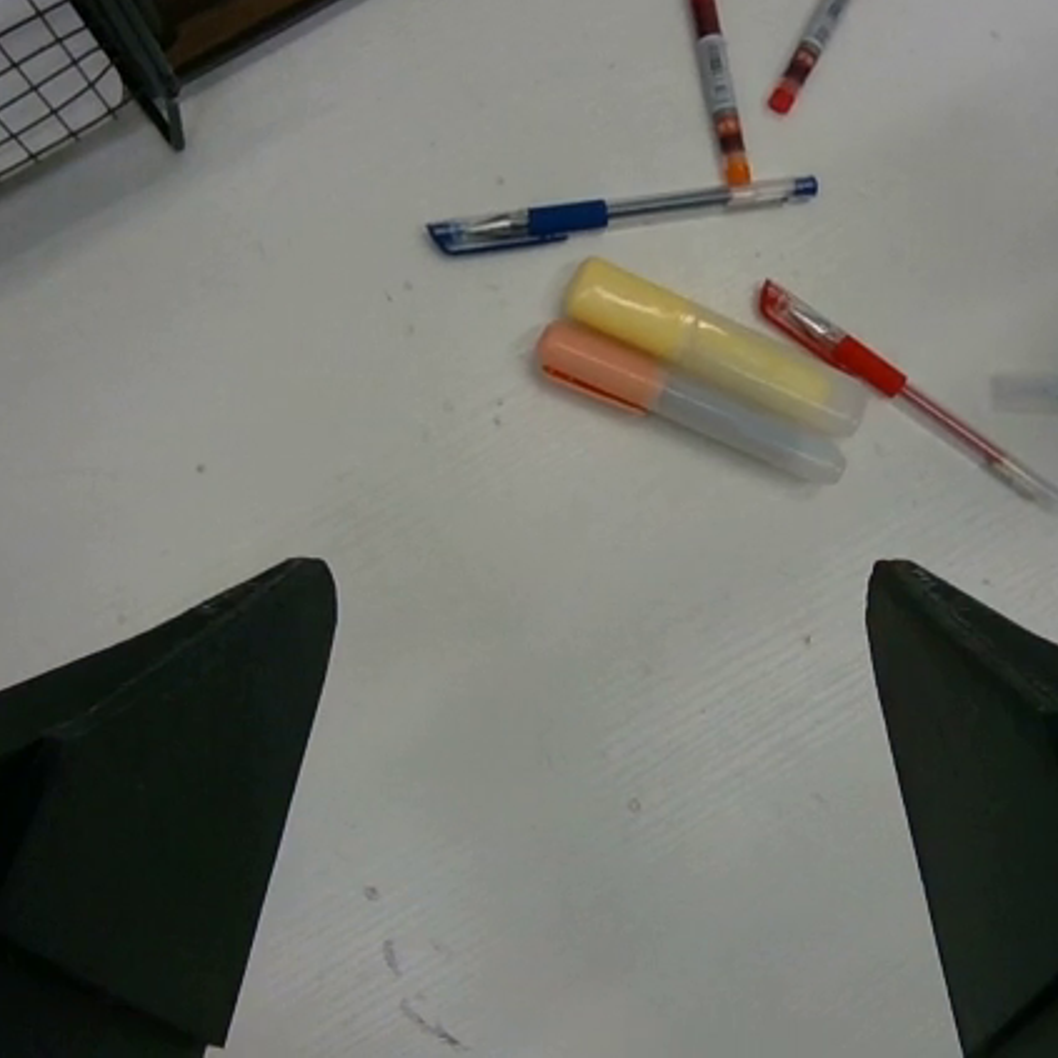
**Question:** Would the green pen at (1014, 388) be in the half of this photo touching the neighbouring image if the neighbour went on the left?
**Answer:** No

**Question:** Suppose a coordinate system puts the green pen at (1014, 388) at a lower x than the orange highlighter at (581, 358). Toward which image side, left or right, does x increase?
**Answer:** Left

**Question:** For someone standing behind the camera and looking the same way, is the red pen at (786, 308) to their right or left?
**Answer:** Right

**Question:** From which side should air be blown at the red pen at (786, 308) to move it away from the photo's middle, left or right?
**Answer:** Left

